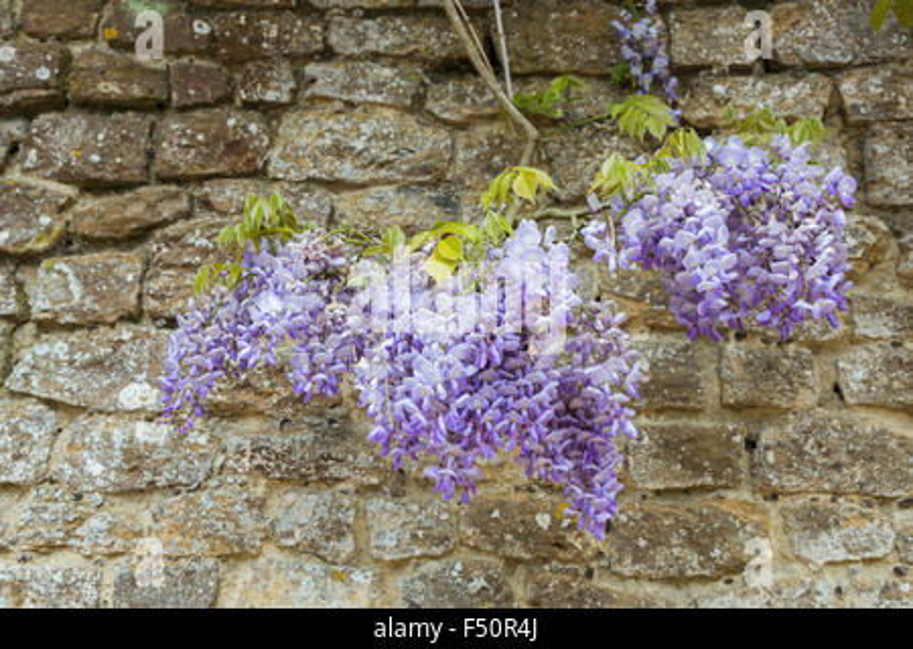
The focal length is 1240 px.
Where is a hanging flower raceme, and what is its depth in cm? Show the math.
Position in the image: (737, 236)
Edges: (585, 230), (845, 244)
Apparent size = sqrt((845 - 585)^2 + (244 - 230)^2) = 260 px
Actual size ≈ 32.5 cm
Depth = focal length * actual size / apparent size = 1240 * 32.5 / 260 = 155.0 cm
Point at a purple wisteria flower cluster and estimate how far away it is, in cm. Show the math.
Position in the image: (435, 359)
Edges: (195, 307), (629, 400)
Apparent size = sqrt((629 - 195)^2 + (400 - 307)^2) = 444 px
Actual size ≈ 54.2 cm
Depth = focal length * actual size / apparent size = 1240 * 54.2 / 444 = 151.4 cm
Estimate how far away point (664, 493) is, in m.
1.917
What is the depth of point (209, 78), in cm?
204.7
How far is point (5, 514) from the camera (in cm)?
193.2
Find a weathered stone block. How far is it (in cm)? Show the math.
Position in the image: (358, 147)
Edges: (274, 147), (449, 149)
Apparent size = sqrt((449 - 274)^2 + (149 - 147)^2) = 175 px
Actual size ≈ 28.6 cm
Depth = focal length * actual size / apparent size = 1240 * 28.6 / 175 = 202.7 cm
